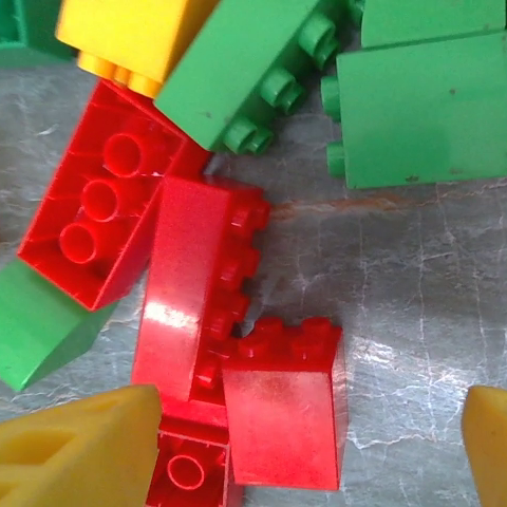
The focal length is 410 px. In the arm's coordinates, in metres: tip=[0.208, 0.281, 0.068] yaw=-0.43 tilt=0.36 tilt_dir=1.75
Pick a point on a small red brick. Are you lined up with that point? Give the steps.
Small red brick: at (284, 407)
Spot straight below the gripper: (329, 365)
Gap right in the image ≈ -0.012 m
Gap up in the image ≈ -0.012 m
Image right, in the arm's axes = (cos(yaw), sin(yaw)) = (cos(-0.43), sin(-0.43)) = (0.909, -0.417)
Image up, in the arm's axes = (-sin(yaw), cos(yaw)) = (0.417, 0.909)
Move = gap right · image right + gap up · image up = -0.012 · (0.909, -0.417) + (-0.012) · (0.417, 0.909) = (-0.016, -0.006) m
Target = tip + move = (0.208, 0.281) + (-0.016, -0.006) = (0.192, 0.275) m
Length of the move = √((-0.016)² + (-0.006)²) = 0.017 m
Lined up (within 0.02 m)? 0.017 < 0.02, so yes
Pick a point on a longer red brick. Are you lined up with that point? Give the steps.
Longer red brick: at (196, 285)
Spot straight below the gripper: (329, 365)
Gap right in the image ≈ -0.035 m
Gap up in the image ≈ 0.022 m
Image right, in the arm's axes = (cos(yaw), sin(yaw)) = (cos(-0.43), sin(-0.43)) = (0.909, -0.417)
Image up, in the arm's axes = (-sin(yaw), cos(yaw)) = (0.417, 0.909)
Move = gap right · image right + gap up · image up = -0.035 · (0.909, -0.417) + 0.022 · (0.417, 0.909) = (-0.023, 0.035) m
Target = tip + move = (0.208, 0.281) + (-0.023, 0.035) = (0.185, 0.316) m
Length of the move = √((-0.023)² + 0.035²) = 0.042 m
Lined up (within 0.02 m)? 0.042 ≥ 0.02, so no
